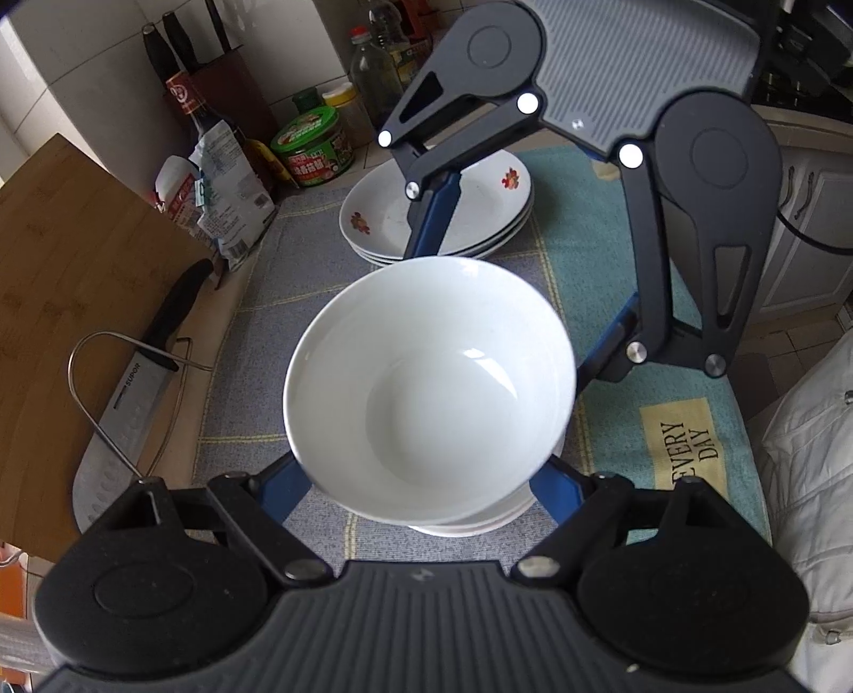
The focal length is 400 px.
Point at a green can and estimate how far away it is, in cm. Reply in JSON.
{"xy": [315, 150], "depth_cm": 46.3}
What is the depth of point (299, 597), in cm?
5.3
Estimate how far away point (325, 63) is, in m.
0.47
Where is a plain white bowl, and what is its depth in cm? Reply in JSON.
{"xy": [431, 386], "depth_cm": 17.1}
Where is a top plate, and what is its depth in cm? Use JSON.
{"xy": [496, 186], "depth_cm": 37.4}
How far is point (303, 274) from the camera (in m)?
0.40
